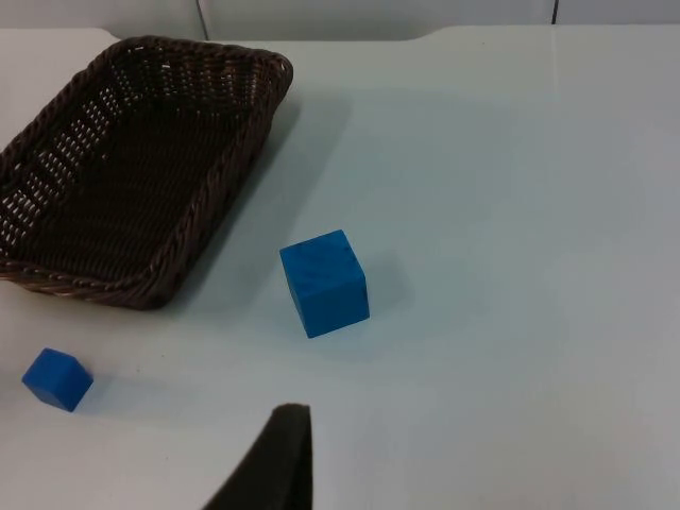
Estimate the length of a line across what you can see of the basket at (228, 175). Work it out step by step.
Physical size ≈ 18.5 cm
Edge pixels: (33, 120), (230, 205)
Size in the image = √((230 - 33)² + (205 - 120)²) = 215 px
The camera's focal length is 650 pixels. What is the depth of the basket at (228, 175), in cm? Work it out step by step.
Depth = focal length × physical size / size in the image = 650 × 18.5 / 215 = 55.9 cm
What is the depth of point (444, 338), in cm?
46.4
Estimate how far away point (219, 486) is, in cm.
41.0
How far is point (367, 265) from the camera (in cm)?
51.5
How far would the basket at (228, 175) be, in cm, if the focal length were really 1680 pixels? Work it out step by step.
Depth = focal length × physical size / size in the image = 1680 × 18.5 / 215 = 144.6 cm
